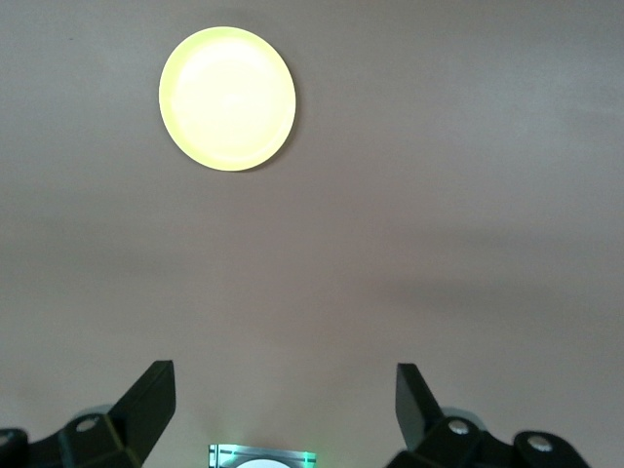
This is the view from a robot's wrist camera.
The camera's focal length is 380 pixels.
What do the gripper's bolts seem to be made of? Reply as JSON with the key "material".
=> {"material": "metal"}
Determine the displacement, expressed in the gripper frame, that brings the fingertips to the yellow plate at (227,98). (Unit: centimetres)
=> 10.6 to the left; 20.6 up; 38.3 forward
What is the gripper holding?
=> The gripper isn't holding anything.
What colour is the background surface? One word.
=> Grey
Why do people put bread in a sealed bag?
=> To keep it fresh
